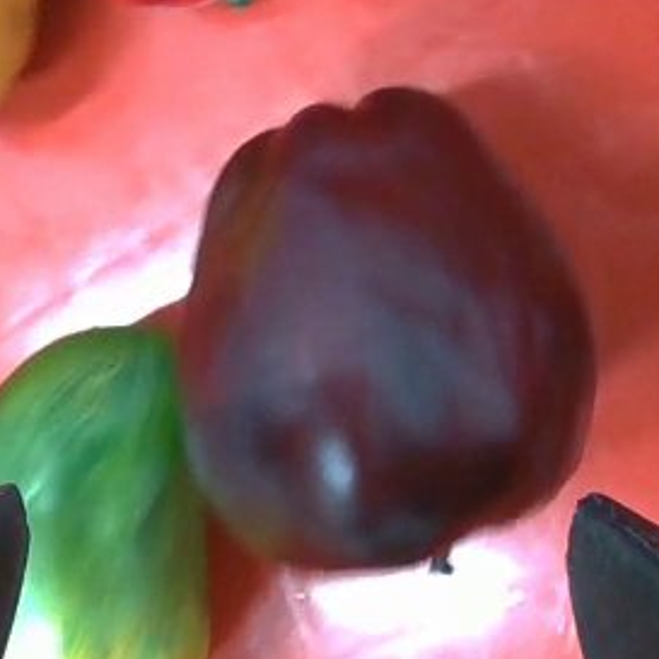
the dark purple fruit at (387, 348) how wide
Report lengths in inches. 2.7in.
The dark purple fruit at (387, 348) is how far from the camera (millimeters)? 145mm.
